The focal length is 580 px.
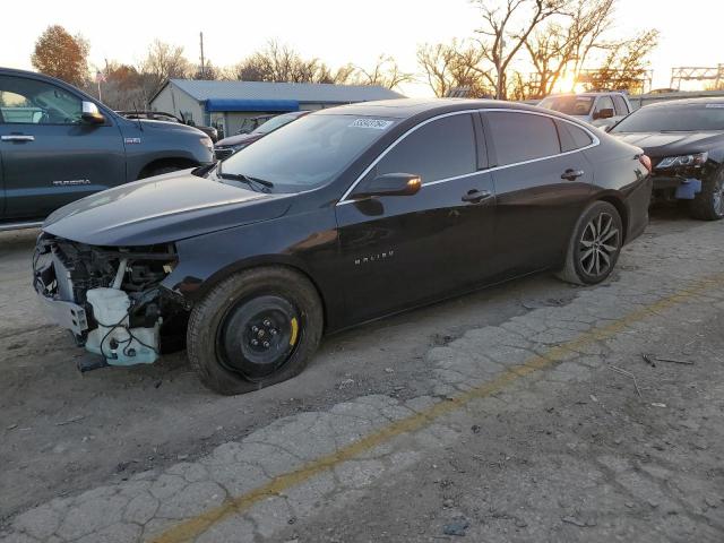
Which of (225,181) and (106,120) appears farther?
(106,120)

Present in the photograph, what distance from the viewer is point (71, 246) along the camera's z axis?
3430 mm

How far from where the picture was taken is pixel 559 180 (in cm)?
475

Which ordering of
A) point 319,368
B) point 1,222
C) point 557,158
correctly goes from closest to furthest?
point 319,368
point 557,158
point 1,222

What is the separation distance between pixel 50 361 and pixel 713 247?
265 inches

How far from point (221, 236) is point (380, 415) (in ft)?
4.27

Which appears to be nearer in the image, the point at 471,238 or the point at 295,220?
the point at 295,220

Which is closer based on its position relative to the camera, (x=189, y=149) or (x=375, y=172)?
(x=375, y=172)

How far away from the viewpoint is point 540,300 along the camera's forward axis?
4965 millimetres

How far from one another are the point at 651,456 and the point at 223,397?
2.26 m

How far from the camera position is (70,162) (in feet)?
21.5

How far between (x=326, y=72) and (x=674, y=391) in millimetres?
68891

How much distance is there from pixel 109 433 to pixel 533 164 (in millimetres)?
3527

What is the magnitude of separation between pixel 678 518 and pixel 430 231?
2184 mm

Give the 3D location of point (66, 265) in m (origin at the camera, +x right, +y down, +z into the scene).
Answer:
(-1.72, -0.04, 3.40)

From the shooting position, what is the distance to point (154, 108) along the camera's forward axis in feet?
161

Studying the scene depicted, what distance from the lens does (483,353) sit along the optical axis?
3.94m

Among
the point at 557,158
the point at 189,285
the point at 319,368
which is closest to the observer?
the point at 189,285

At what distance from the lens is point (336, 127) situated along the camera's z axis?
4.31 m

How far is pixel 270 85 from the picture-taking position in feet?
138

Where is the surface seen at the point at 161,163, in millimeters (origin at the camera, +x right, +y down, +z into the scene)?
(-2506, -1348, 7297)

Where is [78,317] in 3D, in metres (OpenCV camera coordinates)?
(-1.53, 0.25, 3.15)

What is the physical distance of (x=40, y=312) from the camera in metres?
4.72
